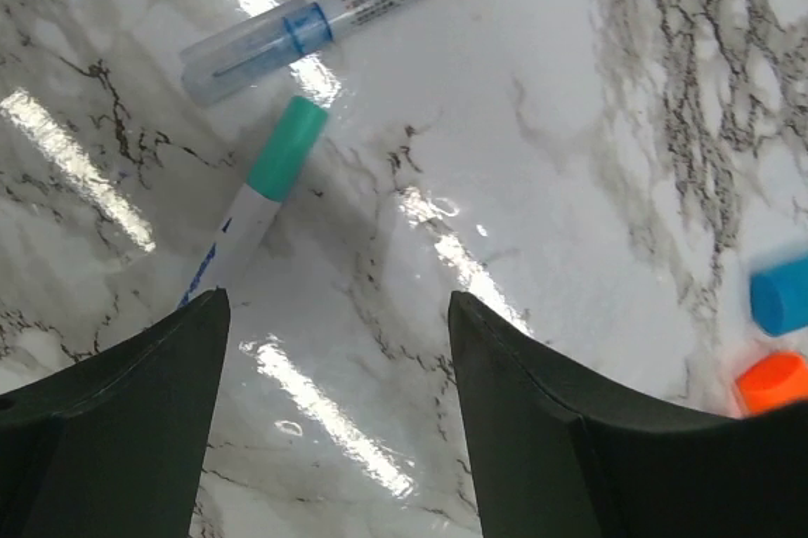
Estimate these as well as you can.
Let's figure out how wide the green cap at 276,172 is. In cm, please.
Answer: 1.2 centimeters
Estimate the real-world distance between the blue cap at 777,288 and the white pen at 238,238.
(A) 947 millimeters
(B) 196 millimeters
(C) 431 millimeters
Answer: (B) 196 millimeters
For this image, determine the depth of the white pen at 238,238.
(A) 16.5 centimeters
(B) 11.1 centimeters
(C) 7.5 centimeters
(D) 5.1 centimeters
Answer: (A) 16.5 centimeters
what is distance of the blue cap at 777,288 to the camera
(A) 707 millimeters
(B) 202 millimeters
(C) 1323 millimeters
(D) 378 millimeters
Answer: (B) 202 millimeters
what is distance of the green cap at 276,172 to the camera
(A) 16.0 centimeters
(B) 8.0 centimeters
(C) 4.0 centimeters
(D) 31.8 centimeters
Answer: (A) 16.0 centimeters
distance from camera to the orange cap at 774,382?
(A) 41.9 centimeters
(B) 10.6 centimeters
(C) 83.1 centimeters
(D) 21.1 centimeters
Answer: (D) 21.1 centimeters
